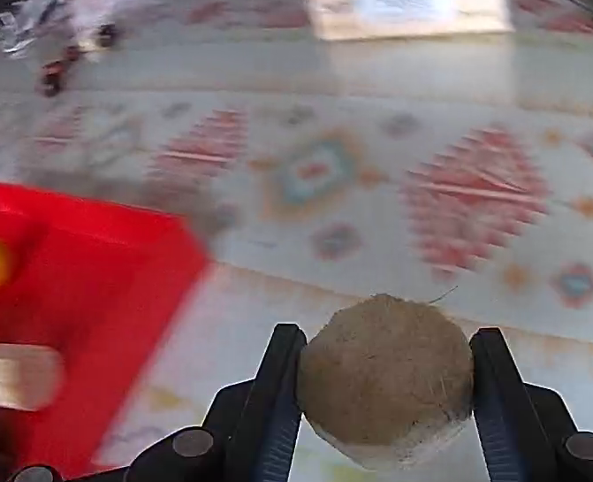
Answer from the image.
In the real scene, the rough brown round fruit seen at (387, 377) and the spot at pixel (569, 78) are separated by 27.0 centimetres, point to point.
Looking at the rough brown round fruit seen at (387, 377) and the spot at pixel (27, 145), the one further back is the spot at pixel (27, 145).
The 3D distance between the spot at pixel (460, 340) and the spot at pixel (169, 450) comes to 6.0 centimetres.
